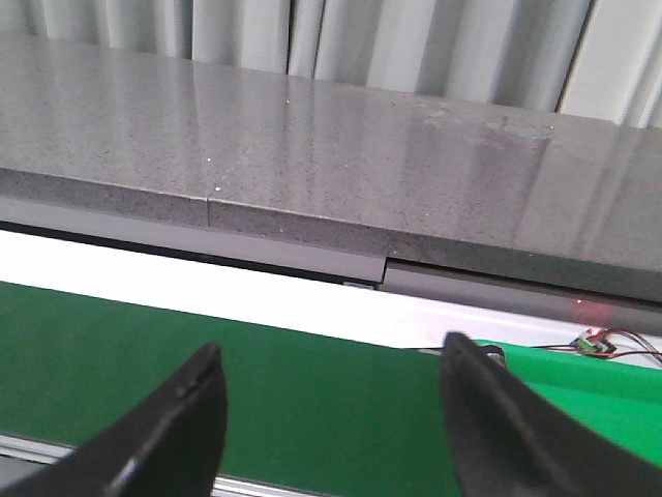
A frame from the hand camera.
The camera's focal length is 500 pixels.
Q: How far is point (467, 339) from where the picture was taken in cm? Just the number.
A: 11.1
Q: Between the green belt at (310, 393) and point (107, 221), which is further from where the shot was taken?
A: point (107, 221)
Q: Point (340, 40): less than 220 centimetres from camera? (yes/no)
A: Yes
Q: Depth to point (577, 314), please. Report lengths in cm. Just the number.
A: 60.6
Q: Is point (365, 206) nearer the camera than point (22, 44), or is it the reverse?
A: point (365, 206)
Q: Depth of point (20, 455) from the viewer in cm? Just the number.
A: 34.9
